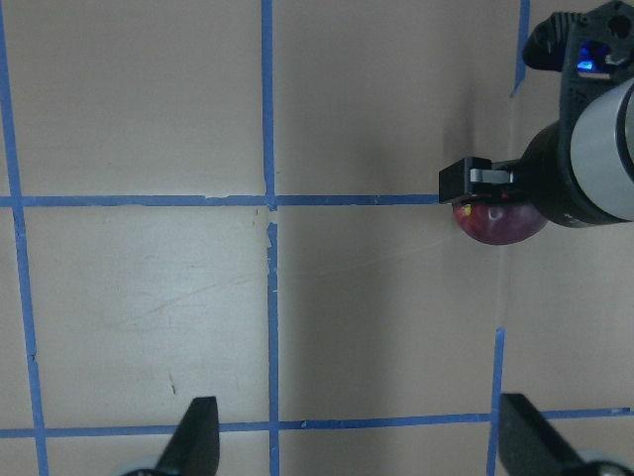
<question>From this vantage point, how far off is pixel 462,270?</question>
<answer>472 mm</answer>
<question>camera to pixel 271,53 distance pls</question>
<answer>426 mm</answer>
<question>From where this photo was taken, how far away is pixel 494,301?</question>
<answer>480 mm</answer>
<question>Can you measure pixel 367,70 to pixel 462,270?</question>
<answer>219 mm</answer>
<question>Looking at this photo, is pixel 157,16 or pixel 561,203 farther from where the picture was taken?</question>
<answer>pixel 157,16</answer>
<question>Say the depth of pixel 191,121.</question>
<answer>431 mm</answer>
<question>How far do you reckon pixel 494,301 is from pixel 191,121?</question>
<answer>354 mm</answer>
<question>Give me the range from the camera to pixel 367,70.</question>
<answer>434 mm</answer>
